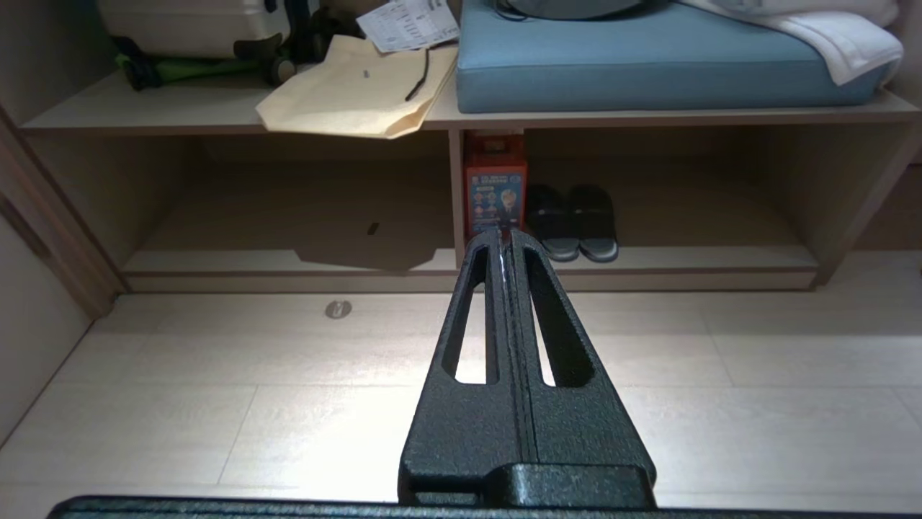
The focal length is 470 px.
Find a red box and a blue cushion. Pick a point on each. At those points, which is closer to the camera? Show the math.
Red box: at (494, 152), depth ≈ 104.5 cm
Blue cushion: at (673, 58), depth ≈ 77.5 cm
Comparison: 77.5 < 104.5
Answer: blue cushion
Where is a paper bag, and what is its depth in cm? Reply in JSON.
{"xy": [341, 99], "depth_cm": 86.1}
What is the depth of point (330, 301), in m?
1.085
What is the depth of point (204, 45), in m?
0.886
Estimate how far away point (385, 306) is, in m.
1.069
